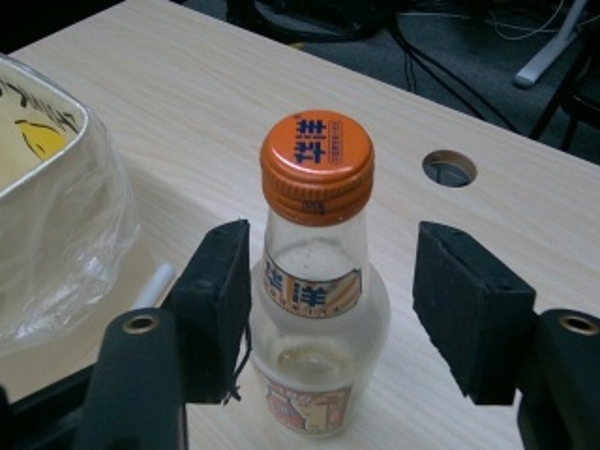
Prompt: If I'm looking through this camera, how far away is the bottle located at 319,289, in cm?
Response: around 12 centimeters

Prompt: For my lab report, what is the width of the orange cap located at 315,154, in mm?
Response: around 26 millimeters

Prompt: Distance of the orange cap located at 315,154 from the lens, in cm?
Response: around 9 centimeters

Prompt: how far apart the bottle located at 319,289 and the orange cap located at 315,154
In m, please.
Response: around 0.04 meters

